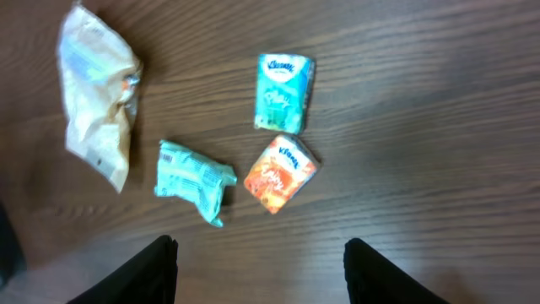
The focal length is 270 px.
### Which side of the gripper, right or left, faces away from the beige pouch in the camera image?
right

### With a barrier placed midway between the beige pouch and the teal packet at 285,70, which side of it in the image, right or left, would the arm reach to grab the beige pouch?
left

